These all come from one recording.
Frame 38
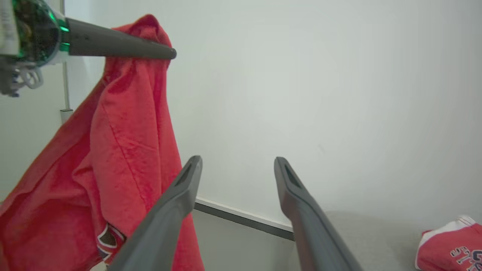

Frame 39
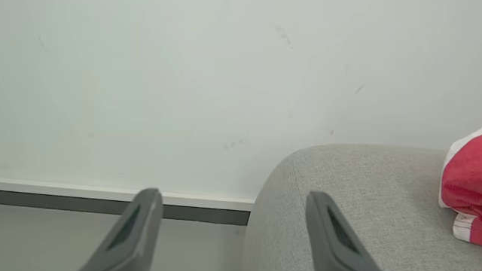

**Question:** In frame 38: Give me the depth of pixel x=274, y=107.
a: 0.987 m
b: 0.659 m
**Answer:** b

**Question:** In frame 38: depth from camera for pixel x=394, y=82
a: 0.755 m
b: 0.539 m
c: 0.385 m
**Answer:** b

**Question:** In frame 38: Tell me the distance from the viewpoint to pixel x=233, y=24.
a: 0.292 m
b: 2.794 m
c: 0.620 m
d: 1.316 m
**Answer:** c

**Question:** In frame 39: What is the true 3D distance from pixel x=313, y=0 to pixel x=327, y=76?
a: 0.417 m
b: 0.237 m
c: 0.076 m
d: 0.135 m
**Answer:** d

